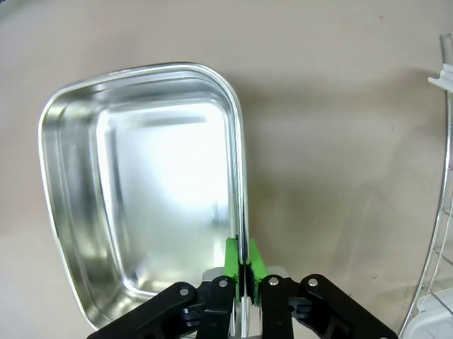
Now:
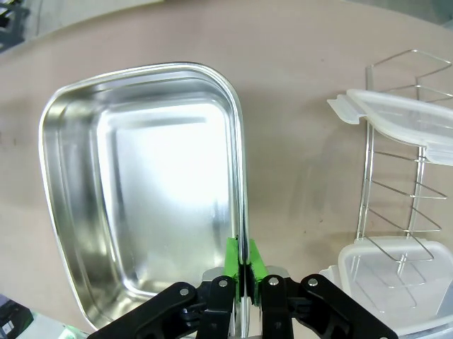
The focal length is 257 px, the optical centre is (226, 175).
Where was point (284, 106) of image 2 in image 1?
[327, 92]
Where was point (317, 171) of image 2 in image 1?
[378, 205]
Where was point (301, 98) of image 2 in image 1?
[355, 77]
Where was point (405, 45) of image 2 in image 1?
out of view
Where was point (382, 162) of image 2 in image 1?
out of view
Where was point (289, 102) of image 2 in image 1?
[335, 84]
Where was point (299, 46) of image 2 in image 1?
out of view
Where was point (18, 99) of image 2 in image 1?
out of view
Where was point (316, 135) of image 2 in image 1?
[380, 144]
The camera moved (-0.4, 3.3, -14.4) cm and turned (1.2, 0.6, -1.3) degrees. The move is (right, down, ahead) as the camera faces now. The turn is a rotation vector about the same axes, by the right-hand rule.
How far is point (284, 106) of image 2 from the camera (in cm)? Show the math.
Same point in image 1: (327, 92)
Lens distortion: too large to triangulate
Depth by eye ≈ 30.4 cm
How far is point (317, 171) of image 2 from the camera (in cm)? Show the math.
Same point in image 1: (378, 205)
Lens distortion: too large to triangulate
Depth by eye ≈ 31.3 cm
